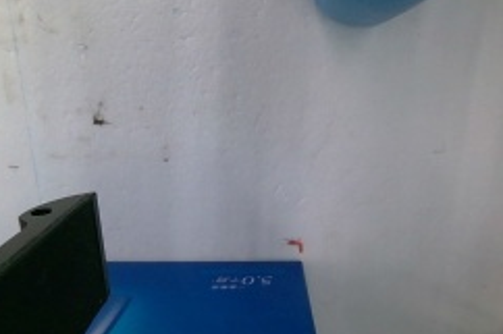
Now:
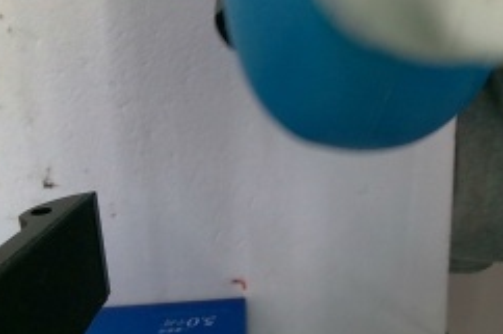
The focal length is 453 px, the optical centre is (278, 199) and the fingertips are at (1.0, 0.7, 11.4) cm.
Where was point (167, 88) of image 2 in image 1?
[236, 19]
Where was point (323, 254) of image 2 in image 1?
[389, 219]
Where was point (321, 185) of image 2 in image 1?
[394, 141]
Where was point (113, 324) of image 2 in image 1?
[161, 278]
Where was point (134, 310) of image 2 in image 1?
[182, 266]
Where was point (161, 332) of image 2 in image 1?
[213, 289]
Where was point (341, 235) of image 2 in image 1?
[411, 200]
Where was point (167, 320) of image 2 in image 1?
[220, 277]
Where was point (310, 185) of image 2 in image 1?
[383, 140]
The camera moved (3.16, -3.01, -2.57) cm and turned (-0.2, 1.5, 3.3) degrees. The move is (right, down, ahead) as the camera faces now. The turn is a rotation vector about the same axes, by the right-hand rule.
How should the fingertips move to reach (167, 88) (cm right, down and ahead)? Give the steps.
Match in image 1: (236, 19)
Lens distortion: small
Without the rotation = (236, 19) rotated by (0.2, -1.5, -3.3) degrees = (214, 20)
Parallax in y = 20 - 88 = -68 px
Pixels from centre = 20 - 199 = -179 px
Depth = (focal length * move down - pixels from centre * move ahead) / parallax = (453 * (-3.01) - (-179) * (-2.57)) / (-68) = (-1363.53 - 460.03) / (-68) = -1823.56 / (-68) = 26.8 cm
Right of the camera = (x - centre x) * depth / focal length = (167 - 278) * 26.8 / 453 = -6.6 cm
Down from the camera = (y - centre y) * depth / focal length = (88 - 199) * 26.8 / 453 = -6.6 cm
Offset = (right, down, depth) - fingertips = (-6.6, -6.6, 26.8) - (1.0, 0.7, 11.4) = (-7.6, -7.3, 15.4) cm
Is that point where the fingertips would close? no
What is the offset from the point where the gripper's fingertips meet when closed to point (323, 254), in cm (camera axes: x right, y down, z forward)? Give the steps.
Match in image 1: (389, 219)
Lens distortion: small
Without the rotation = (389, 219) rotated by (0.2, -1.5, -3.3) degrees = (377, 211)
Parallax in x = 377 - 323 = 54 px
Pixels from centre = 377 - 278 = 99 px
Depth = (focal length * move right - pixels from centre * move ahead) / parallax = (453 * 3.16 - 99 * (-2.57)) / 54 = (1431.48 - (-254.43)) / 54 = 1685.91 / 54 = 31.2 cm
Right of the camera = (x - centre x) * depth / focal length = (323 - 278) * 31.2 / 453 = 3.1 cm
Down from the camera = (y - centre y) * depth / focal length = (254 - 199) * 31.2 / 453 = 3.8 cm
Offset = (right, down, depth) - fingertips = (3.1, 3.8, 31.2) - (1.0, 0.7, 11.4) = (2.1, 3.1, 19.8) cm
Is that point where the fingertips would close? no
